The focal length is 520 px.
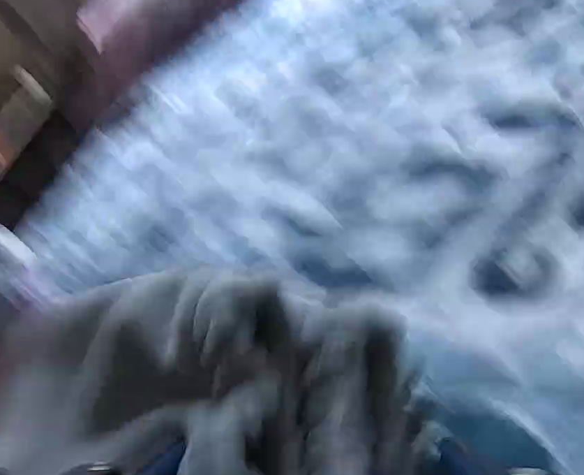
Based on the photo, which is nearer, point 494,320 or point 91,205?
point 494,320

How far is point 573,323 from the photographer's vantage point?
185 millimetres

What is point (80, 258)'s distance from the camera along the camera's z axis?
660 millimetres

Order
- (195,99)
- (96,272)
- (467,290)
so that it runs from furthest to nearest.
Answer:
(195,99)
(96,272)
(467,290)

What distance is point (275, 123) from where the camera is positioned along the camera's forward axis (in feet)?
1.638

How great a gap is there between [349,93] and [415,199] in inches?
7.16

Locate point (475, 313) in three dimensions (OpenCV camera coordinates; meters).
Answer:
(0.082, 0.032, 0.221)

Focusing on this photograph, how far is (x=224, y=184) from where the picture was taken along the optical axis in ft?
1.584

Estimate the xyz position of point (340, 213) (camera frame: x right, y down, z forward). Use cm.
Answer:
(3.1, -1.6, 33.7)

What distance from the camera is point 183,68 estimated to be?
3.477 feet

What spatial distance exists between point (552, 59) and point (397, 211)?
15.5cm

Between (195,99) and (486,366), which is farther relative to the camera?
(195,99)

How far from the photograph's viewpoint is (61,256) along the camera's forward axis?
2.426ft

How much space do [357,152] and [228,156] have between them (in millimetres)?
187

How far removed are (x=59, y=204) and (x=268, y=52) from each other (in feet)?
1.903

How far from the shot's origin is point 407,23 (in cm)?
48.0

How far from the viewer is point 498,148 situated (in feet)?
0.924

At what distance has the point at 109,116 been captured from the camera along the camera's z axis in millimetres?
1444

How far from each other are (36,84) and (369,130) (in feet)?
5.555

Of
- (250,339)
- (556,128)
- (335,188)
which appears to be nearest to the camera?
(250,339)

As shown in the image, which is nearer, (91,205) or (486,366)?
(486,366)

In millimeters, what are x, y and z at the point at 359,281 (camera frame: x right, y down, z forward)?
(37, 24, 283)

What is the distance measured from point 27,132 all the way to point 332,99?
1.791 metres
